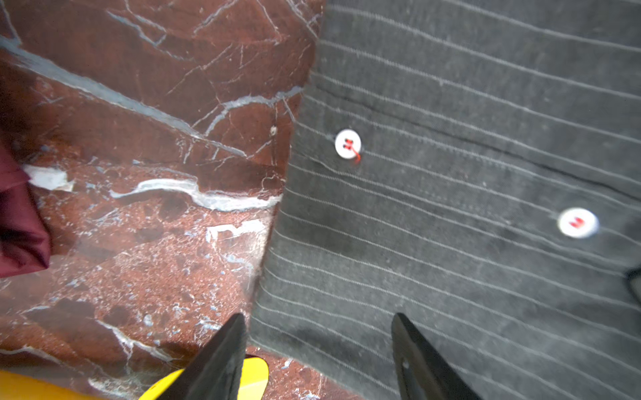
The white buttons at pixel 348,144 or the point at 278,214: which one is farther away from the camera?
The point at 278,214.
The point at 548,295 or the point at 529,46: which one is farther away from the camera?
The point at 548,295.
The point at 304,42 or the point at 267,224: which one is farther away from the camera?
The point at 267,224.
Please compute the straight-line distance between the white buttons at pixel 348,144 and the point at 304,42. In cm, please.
Around 6 cm.
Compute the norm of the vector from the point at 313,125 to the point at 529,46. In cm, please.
Around 10 cm.
